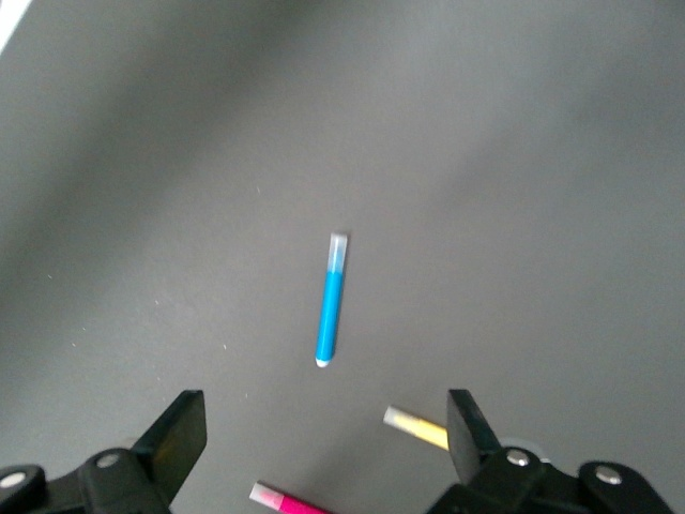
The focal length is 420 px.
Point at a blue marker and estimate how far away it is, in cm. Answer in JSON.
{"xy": [338, 240], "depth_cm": 39.9}
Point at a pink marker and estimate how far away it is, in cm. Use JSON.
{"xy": [262, 495], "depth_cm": 45.7}
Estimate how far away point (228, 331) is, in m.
0.424
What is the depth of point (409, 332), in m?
0.415
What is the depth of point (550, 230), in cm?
38.8
